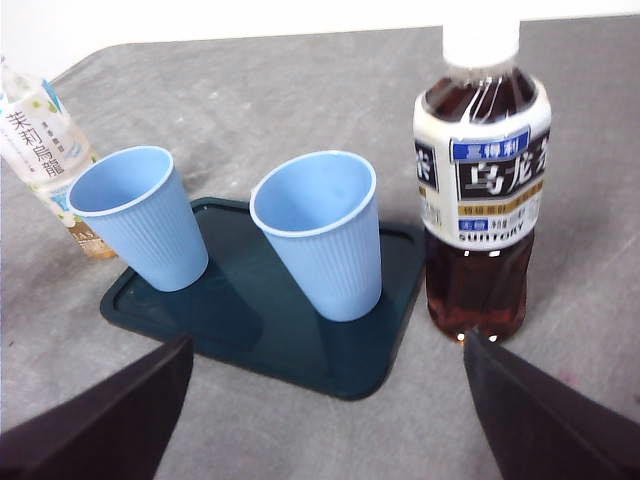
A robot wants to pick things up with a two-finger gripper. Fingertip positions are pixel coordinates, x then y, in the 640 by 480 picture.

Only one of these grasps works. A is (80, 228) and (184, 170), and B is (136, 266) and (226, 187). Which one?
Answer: A

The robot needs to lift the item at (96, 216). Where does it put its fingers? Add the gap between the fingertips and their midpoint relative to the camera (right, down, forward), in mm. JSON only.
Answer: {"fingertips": [[83, 236], [190, 176]], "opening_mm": 90, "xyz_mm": [-147, -26, 352]}

